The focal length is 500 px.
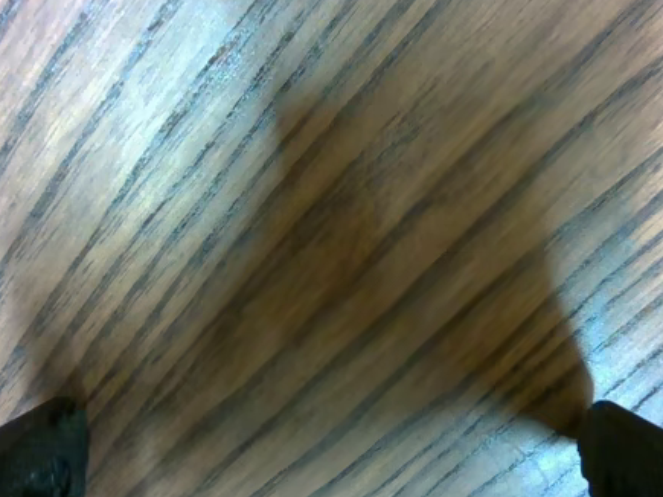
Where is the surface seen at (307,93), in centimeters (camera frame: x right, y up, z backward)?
(-0.4, 2.6, -8.1)

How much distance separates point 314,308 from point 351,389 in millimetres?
18

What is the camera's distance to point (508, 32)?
7.8cm

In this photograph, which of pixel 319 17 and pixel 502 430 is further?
pixel 502 430

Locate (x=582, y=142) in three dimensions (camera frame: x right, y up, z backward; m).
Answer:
(0.043, 0.018, -0.083)

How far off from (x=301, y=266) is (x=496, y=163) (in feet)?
0.126

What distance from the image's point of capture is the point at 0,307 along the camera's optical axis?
93mm

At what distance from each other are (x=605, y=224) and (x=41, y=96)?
99 millimetres

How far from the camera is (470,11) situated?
0.078 metres

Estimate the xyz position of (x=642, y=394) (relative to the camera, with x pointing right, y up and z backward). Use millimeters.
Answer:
(62, -29, -96)

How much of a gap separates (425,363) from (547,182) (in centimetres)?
4.0

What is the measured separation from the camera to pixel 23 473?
7.7cm

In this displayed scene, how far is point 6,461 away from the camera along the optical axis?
0.074 m

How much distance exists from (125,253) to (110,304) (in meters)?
0.010

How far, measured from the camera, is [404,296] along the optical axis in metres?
0.091

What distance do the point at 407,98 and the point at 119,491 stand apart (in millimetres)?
97

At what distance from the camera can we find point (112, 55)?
0.263ft

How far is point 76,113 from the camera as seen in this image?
0.083 m

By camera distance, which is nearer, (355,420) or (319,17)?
(319,17)

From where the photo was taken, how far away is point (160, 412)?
0.098 metres
